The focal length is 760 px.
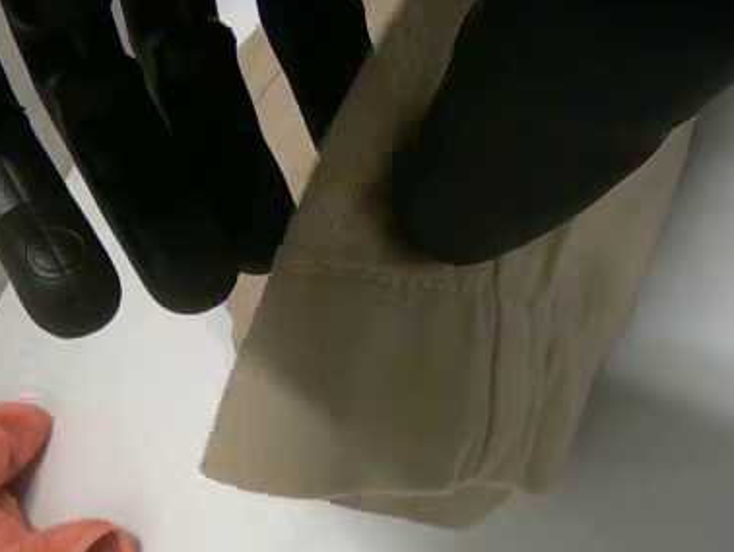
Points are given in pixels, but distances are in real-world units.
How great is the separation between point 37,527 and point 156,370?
12.0cm

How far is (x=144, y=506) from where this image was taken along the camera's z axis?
0.361 metres

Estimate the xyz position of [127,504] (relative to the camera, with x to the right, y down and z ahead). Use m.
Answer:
(-0.122, 0.116, 0.371)

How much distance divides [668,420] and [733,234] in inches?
2.23

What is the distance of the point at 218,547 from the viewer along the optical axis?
1.016 ft

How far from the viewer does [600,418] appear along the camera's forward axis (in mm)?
225

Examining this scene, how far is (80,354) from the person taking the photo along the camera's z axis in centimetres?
49.7

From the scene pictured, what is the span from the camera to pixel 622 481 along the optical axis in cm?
21.4

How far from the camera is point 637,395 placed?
0.728 feet

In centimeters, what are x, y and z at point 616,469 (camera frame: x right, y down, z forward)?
(6.8, 5.3, 21.6)

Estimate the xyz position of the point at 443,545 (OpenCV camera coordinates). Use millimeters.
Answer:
(24, 85, 240)

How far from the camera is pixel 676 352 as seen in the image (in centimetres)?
22.1

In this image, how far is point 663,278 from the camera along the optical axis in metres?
0.234

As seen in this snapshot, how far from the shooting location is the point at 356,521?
268 mm
